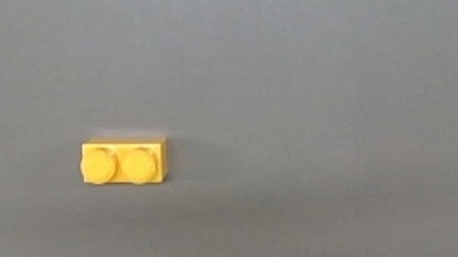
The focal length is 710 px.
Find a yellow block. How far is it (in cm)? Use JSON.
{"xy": [137, 161], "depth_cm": 54.9}
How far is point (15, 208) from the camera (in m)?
0.604
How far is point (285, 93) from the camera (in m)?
0.579
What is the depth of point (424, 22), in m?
0.565
